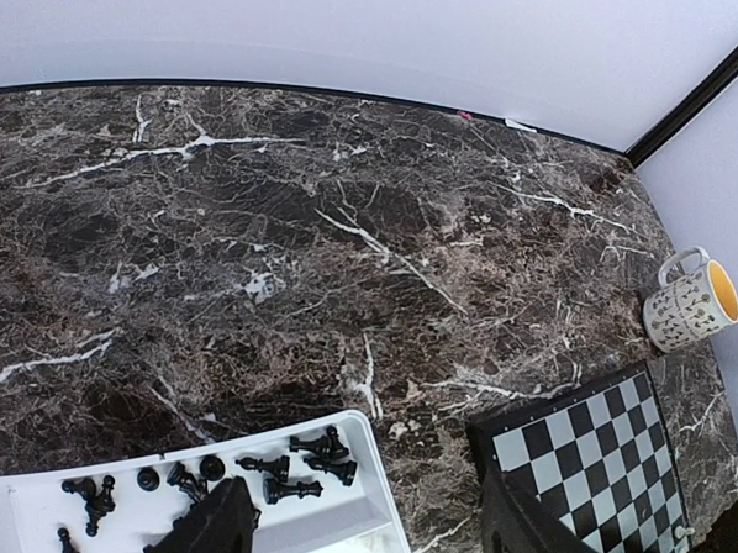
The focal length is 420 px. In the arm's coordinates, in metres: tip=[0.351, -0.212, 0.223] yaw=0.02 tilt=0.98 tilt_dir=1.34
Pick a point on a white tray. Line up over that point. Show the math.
White tray: at (352, 523)
Going straight down, the gripper lands at: (262, 491)
Offset right in the image ~ 0.064 m
Offset up in the image ~ -0.022 m
Image right, in the arm's axes = (cos(yaw), sin(yaw)) = (cos(0.02), sin(0.02)) = (1.000, 0.020)
Image up, in the arm's axes = (-sin(yaw), cos(yaw)) = (-0.020, 1.000)
Move = offset right * image right + offset up * image up = 0.064 * (1.000, 0.020) + (-0.022) * (-0.020, 1.000) = (0.064, -0.021) m
New position = tip + move = (0.351, -0.212) + (0.064, -0.021) = (0.415, -0.233) m
Length of the move = sqrt(0.064**2 + (-0.021)**2) = 0.067 m
Lined up to begin with (within 0.02 m)? 0.067 >= 0.02, so no
